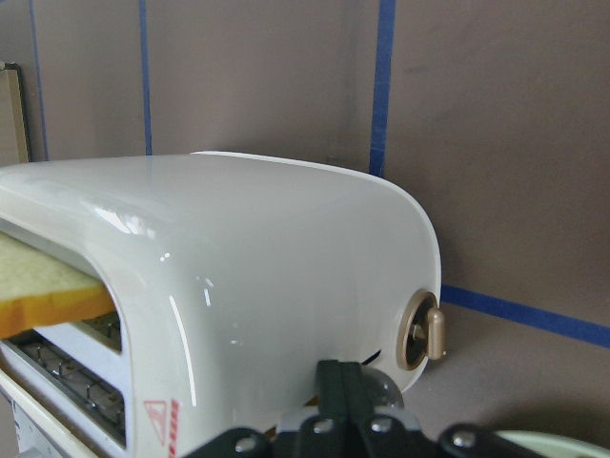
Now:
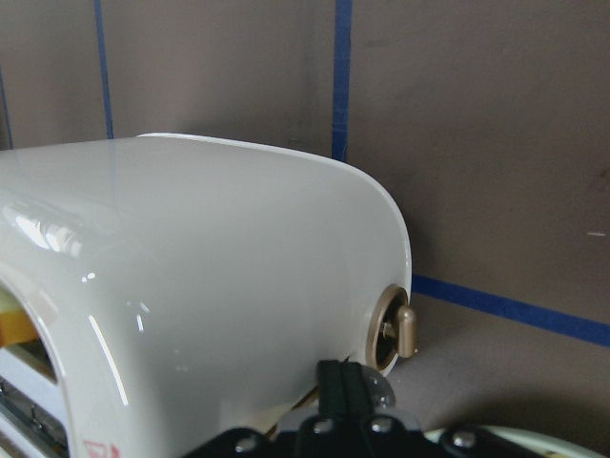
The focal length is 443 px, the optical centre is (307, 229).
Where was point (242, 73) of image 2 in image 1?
[284, 95]
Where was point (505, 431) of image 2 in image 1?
[537, 435]
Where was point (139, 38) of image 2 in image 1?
[184, 60]
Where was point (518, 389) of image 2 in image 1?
[548, 397]
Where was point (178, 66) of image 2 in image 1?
[221, 87]
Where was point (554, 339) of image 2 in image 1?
[583, 348]
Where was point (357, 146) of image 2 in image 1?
[394, 164]
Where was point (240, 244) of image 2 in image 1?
[303, 248]
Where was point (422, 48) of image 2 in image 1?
[460, 75]
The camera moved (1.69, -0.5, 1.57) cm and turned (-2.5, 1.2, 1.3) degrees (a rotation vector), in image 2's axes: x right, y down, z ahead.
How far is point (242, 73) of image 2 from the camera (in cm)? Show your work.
Same point in image 1: (284, 95)
Lens distortion: small
Corrected for the turn = (284, 95) rotated by (2.5, -1.2, -1.3) degrees = (271, 74)
Disparity in x = 271 - 242 = 29 px
Pixels from centre = 271 - 307 = -36 px
Depth = (focal length * move right - pixels from centre * move ahead) / disparity = (443 * 1.69 - (-36) * 1.57) / 29 = (748.67 - (-56.52)) / 29 = 805.19 / 29 = 27.8 cm
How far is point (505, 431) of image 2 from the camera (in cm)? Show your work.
Same point in image 1: (537, 435)
Lens distortion: small
Corrected for the turn = (537, 435) rotated by (2.5, -1.2, -1.3) degrees = (525, 405)
Disparity in y = 405 - 431 = -26 px
Pixels from centre = 405 - 229 = 176 px
Depth = (focal length * move down - pixels from centre * move ahead) / disparity = (443 * (-0.5) - 176 * 1.57) / (-26) = (-221.5 - 276.32) / (-26) = -497.82 / (-26) = 19.1 cm
